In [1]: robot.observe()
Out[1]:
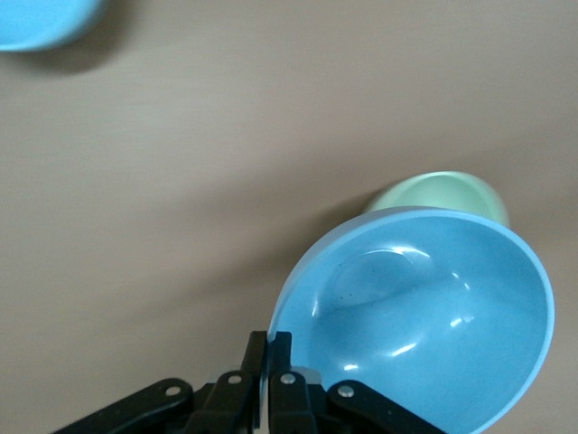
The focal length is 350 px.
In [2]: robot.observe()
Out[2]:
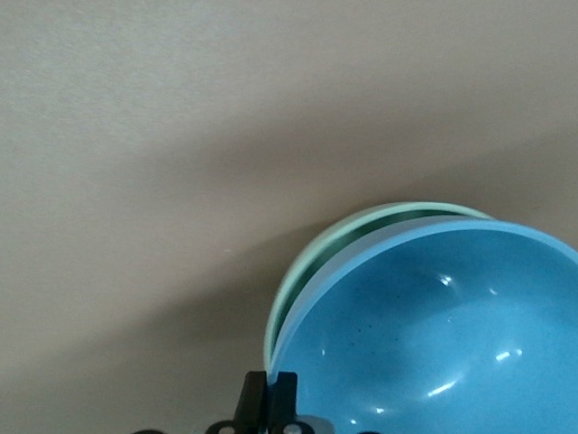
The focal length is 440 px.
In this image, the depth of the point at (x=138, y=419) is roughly 24.9 cm.
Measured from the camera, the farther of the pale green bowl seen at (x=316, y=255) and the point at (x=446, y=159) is the point at (x=446, y=159).
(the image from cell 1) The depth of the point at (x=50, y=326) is 30.6 cm.
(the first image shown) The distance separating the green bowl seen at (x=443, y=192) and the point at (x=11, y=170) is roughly 37.4 cm.
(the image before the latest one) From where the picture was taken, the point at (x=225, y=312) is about 33.6 cm away.
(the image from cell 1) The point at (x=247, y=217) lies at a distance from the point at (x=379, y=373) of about 17.6 cm.
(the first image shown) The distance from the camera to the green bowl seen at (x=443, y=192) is 33.5 cm.
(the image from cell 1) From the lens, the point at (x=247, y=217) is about 31.9 cm away.
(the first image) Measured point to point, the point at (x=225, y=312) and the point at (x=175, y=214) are 10.6 cm apart.
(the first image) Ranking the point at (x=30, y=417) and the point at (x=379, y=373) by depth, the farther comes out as the point at (x=30, y=417).
